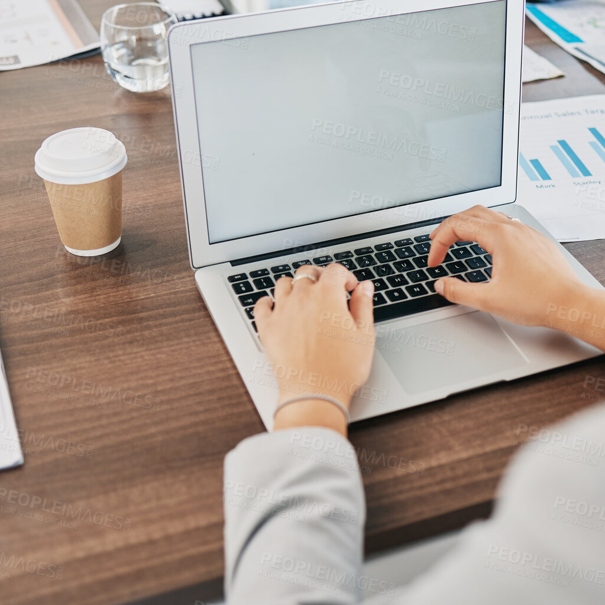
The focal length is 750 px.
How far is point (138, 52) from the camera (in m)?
1.214
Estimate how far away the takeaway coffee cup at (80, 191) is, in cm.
83.1
